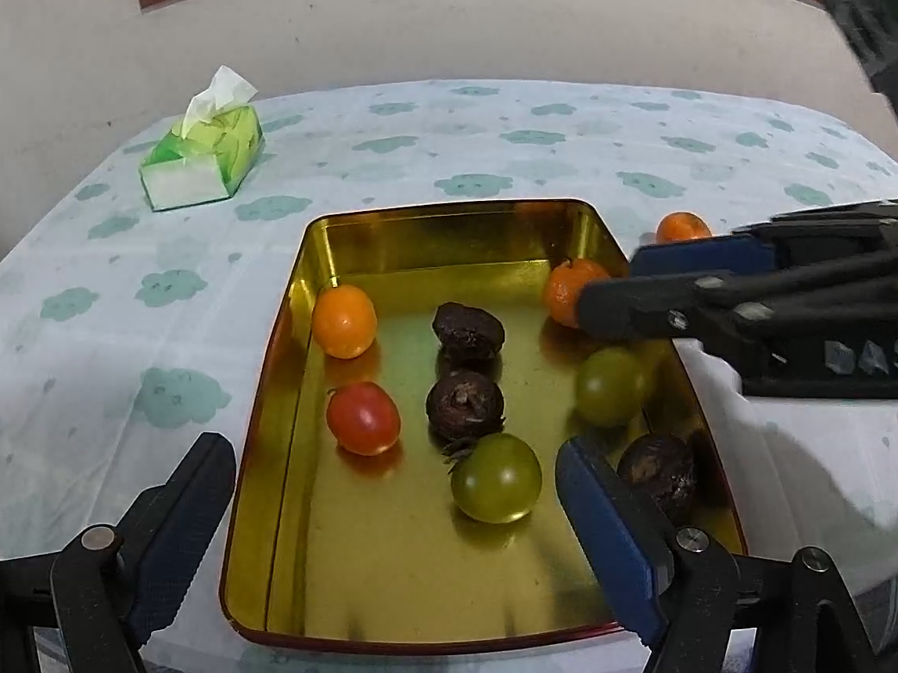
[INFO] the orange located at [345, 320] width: 3.4 centimetres.
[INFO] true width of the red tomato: 3.0 centimetres.
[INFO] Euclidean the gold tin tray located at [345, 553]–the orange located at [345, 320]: 11.6 centimetres.
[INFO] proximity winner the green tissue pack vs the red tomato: The red tomato.
